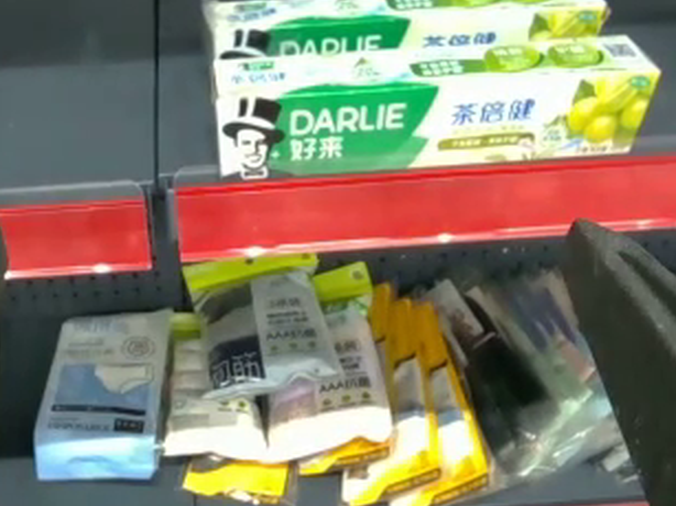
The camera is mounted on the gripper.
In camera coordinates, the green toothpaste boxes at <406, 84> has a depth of 0.372 meters.
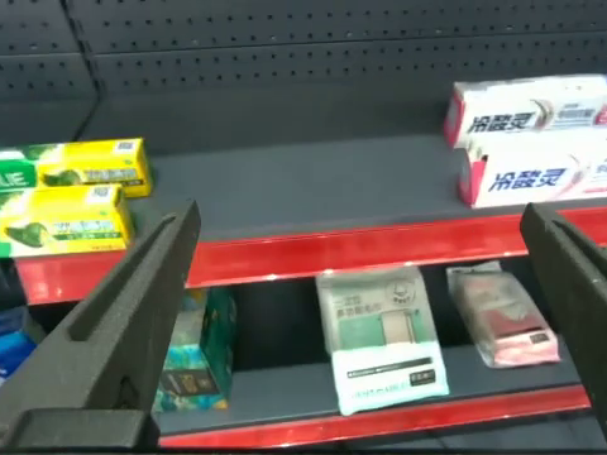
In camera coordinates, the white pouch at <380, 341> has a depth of 0.630 meters.
